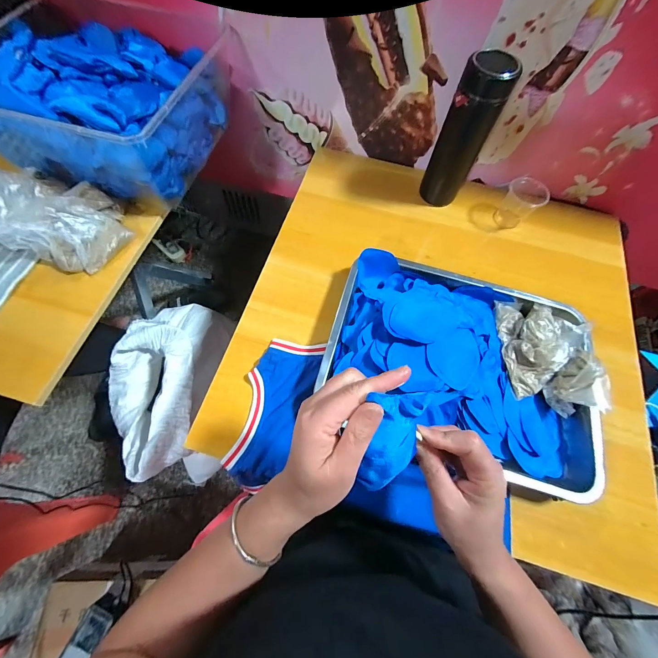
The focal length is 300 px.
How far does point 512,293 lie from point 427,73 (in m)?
0.391

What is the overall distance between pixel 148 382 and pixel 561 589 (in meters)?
1.088

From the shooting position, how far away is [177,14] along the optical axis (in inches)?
24.49

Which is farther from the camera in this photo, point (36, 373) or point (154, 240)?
point (154, 240)

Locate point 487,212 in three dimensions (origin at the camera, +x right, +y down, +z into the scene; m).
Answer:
(0.311, -0.229, 0.583)

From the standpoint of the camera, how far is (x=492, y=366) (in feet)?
1.349

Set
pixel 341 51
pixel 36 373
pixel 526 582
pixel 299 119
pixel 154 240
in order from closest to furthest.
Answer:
pixel 526 582 < pixel 36 373 < pixel 341 51 < pixel 299 119 < pixel 154 240

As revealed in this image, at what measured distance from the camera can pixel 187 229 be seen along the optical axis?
1181 mm

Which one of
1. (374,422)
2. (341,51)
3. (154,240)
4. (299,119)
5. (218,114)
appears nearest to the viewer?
(374,422)

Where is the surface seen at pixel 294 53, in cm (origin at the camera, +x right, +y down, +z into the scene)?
(-6.2, -49.7, 52.5)

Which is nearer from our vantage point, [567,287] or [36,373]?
[36,373]

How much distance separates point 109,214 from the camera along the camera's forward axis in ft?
1.505

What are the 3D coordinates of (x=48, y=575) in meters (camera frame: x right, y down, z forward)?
(-0.741, 0.652, 0.795)

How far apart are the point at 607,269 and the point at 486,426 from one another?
1.213 ft

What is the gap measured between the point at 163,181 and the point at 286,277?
23.4cm

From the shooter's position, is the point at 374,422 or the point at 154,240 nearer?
the point at 374,422

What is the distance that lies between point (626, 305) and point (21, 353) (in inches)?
36.36

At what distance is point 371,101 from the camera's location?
0.549m

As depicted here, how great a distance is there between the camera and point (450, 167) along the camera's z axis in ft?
1.704

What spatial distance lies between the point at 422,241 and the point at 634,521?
50.2 cm

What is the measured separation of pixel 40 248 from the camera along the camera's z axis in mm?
429

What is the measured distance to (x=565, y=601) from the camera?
701 mm

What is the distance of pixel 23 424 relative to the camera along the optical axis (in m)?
0.877
